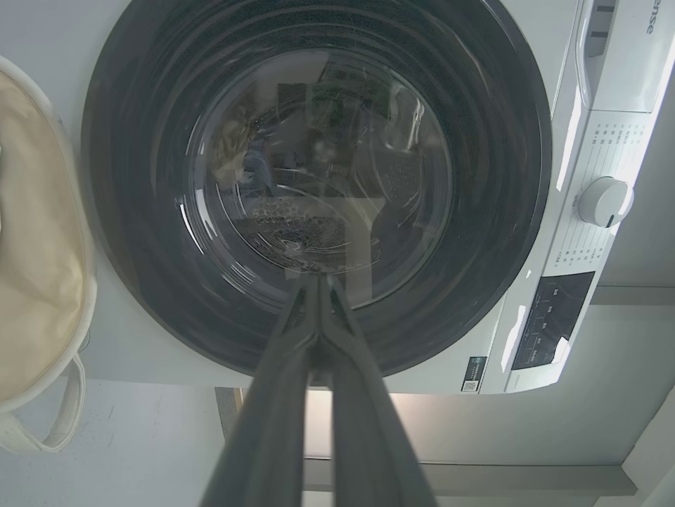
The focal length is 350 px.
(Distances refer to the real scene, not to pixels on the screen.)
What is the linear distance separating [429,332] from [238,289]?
0.25m

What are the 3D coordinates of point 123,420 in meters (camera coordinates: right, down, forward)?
(-0.536, 0.420, 0.845)

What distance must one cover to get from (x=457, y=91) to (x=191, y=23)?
0.862 feet

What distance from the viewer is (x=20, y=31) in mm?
318

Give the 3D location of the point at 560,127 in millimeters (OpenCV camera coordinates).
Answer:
(246, -139, 381)

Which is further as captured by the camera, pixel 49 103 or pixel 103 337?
pixel 103 337

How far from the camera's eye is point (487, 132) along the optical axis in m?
0.36

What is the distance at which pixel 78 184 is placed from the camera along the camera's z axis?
388 mm

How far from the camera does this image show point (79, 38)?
324mm

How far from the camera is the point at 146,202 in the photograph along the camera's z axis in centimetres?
36.7

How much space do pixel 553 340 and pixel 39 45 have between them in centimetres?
73.1

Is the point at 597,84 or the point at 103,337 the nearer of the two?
the point at 597,84

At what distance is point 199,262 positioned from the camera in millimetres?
428

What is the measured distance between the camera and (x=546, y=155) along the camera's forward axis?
13.78 inches

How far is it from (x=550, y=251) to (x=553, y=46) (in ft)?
0.78

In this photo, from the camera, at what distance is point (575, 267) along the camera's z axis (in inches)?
18.48
